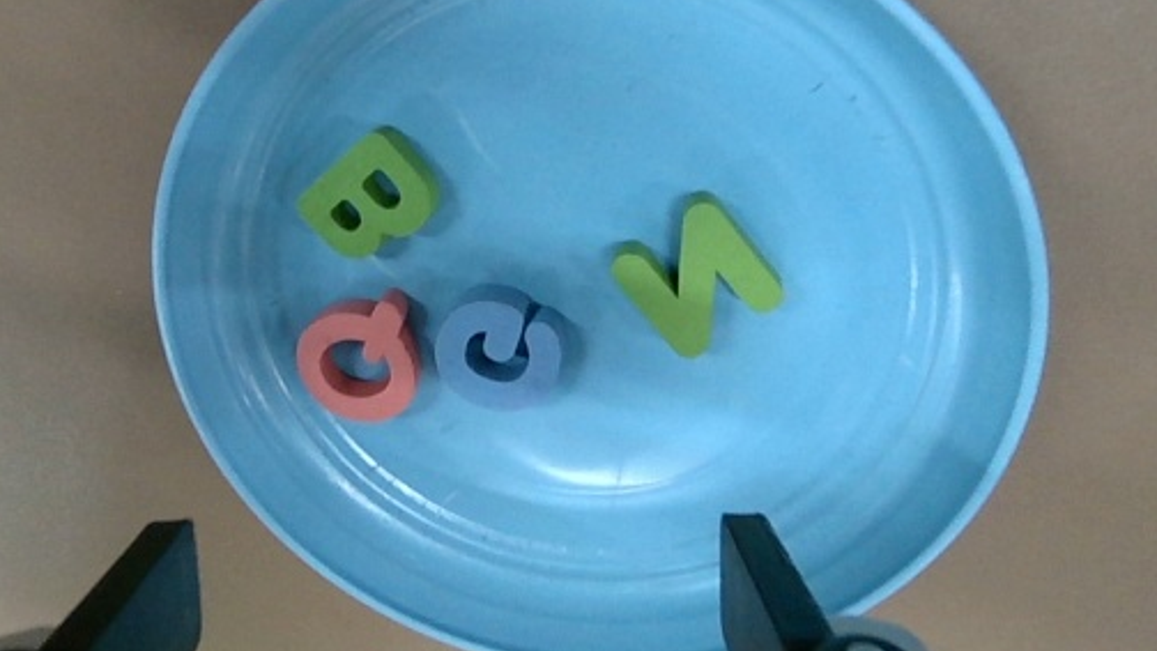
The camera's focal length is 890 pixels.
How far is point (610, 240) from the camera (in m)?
0.210
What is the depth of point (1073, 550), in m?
0.227
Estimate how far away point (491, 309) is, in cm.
21.5
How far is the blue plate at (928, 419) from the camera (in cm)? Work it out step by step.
True size ≈ 19.3 cm
Edge pixels: (155, 278), (1047, 278)
Size in the image = 1047 - 155 = 892 px
Distance from the camera = focal length × true size / size in the image = 890 × 19.3 / 892 = 19.3 cm
